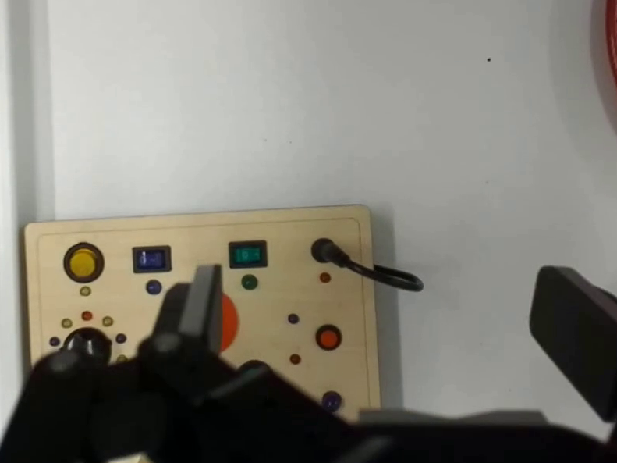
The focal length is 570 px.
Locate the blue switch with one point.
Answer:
(150, 258)

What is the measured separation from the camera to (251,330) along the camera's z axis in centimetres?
32.8

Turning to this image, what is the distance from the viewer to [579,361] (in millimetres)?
145

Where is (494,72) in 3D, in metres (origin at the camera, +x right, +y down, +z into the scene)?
(0.111, -0.096, 0.350)

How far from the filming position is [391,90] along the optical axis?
35.0 centimetres

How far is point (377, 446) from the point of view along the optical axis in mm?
83

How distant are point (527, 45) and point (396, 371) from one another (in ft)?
0.690

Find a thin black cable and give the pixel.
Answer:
[367, 271]

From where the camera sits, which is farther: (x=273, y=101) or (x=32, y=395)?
(x=273, y=101)

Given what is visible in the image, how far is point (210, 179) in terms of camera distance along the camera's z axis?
350 mm

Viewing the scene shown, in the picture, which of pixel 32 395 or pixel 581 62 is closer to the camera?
pixel 32 395

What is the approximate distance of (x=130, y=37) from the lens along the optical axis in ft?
1.137

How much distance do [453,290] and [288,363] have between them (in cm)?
10.8

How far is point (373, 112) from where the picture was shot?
0.350 meters

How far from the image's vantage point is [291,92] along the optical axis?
349 millimetres

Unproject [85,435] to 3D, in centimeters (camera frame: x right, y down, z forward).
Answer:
(-3.5, 3.2, 8.8)

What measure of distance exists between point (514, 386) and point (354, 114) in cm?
18.9

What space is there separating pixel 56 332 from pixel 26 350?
2.7 centimetres

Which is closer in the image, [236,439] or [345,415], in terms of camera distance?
[236,439]
